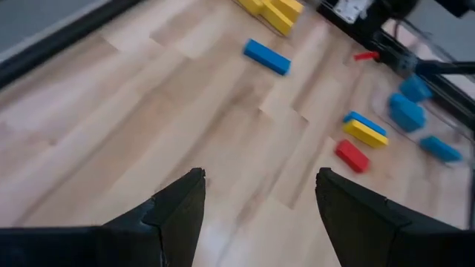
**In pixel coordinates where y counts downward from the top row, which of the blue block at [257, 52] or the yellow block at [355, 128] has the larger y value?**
the yellow block

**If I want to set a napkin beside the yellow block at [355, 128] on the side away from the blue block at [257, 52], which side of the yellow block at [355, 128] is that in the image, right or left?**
right

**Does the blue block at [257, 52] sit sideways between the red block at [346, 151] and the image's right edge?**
no

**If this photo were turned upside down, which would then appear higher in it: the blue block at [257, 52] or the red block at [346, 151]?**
the red block

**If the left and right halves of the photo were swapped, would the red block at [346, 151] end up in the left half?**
yes

